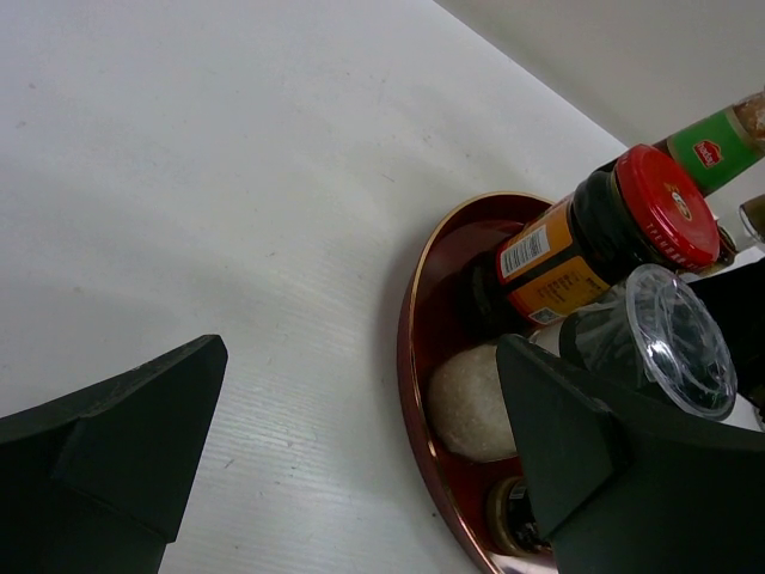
The red-capped jar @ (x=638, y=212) is on the left or the right of the end effector? Answer: right
so is the bottle @ (x=723, y=144) left of the tool tip or what Answer: no
Tell me the distance between the camera and the red-capped jar. Answer: 20.4 cm
